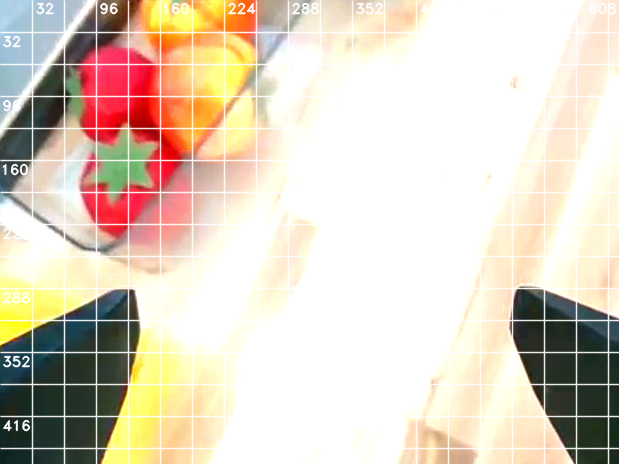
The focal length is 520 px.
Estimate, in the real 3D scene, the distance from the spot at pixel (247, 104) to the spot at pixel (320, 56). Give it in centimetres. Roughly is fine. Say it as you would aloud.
Ten centimetres
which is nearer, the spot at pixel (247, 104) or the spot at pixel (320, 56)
The spot at pixel (247, 104)
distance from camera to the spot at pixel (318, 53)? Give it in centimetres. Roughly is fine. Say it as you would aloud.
Thirty-eight centimetres
